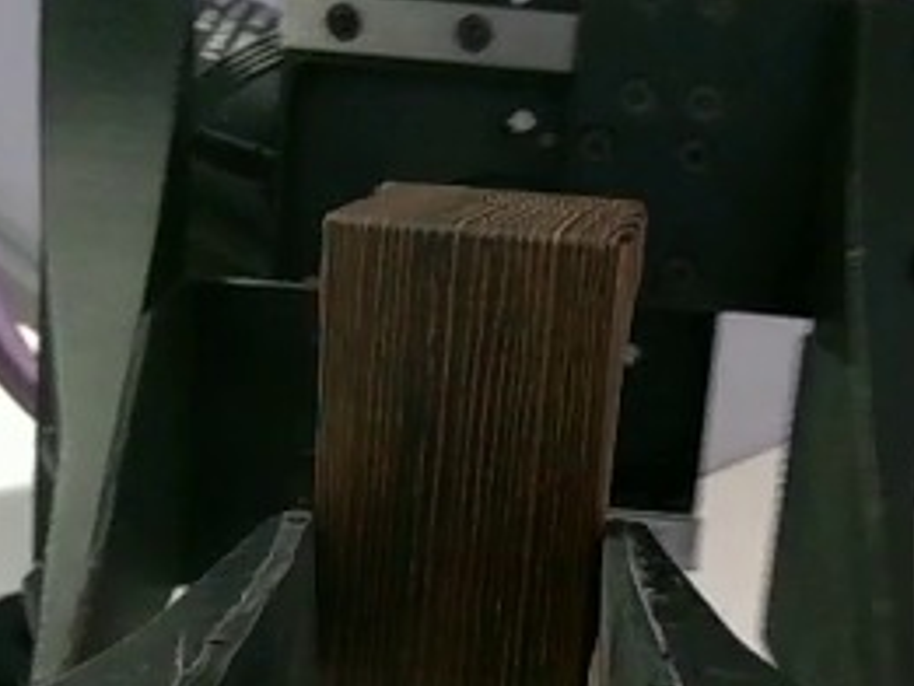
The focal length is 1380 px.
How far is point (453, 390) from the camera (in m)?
0.138
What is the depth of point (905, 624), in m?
0.157
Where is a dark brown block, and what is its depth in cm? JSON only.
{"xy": [464, 474], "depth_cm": 14.0}
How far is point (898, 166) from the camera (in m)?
0.188
